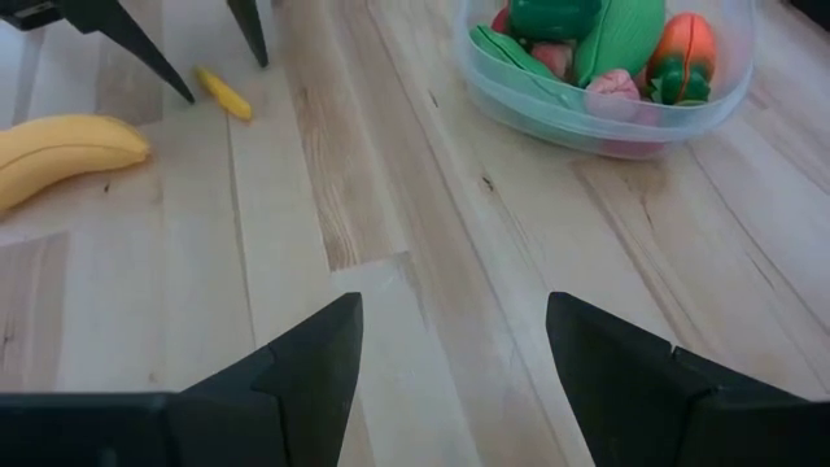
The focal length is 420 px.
In gripper coordinates, the offset from the fingertips to the bowl located at (610,65) is 10.3 cm to the right, 6.3 cm up and 17.1 cm forward.
